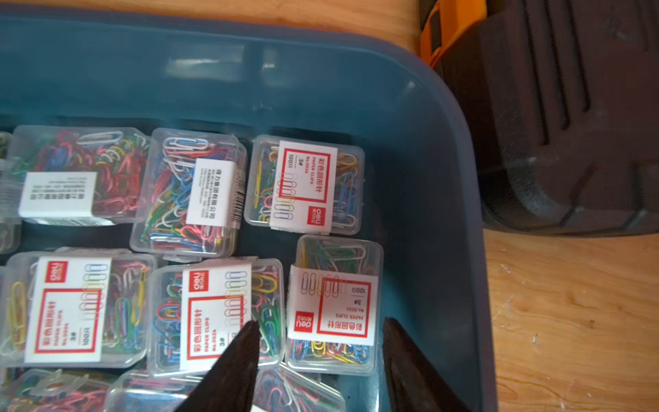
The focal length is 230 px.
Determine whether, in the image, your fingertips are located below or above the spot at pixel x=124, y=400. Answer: Above
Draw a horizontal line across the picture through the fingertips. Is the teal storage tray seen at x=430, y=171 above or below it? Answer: Above
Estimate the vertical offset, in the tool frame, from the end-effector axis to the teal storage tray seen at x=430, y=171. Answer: 50 millimeters up
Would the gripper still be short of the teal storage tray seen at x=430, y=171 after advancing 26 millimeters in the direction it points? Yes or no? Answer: Yes
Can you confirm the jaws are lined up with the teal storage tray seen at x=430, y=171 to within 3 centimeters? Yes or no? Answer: No
